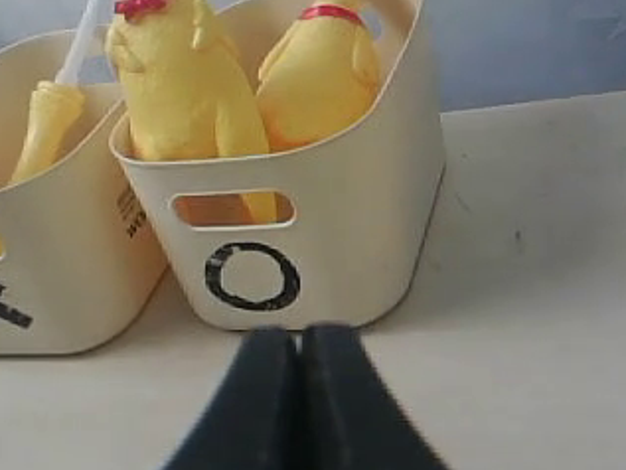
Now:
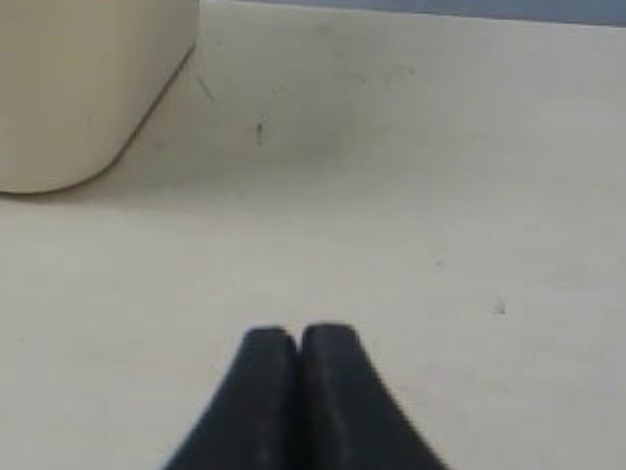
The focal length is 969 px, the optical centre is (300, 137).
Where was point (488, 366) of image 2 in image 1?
out of view
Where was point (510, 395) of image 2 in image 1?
out of view
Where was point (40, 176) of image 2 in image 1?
[357, 315]
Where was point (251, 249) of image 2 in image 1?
[536, 353]
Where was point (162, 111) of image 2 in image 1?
[434, 233]
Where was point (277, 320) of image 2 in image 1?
[570, 415]
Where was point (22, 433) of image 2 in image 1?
out of view
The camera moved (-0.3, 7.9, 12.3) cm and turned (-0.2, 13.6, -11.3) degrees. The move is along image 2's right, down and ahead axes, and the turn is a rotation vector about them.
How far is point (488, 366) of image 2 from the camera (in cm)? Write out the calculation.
In image 1: out of view, so can't triangulate
Depth ≈ 37.7 cm
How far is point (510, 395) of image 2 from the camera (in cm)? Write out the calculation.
In image 1: out of view, so can't triangulate
Depth ≈ 36.4 cm
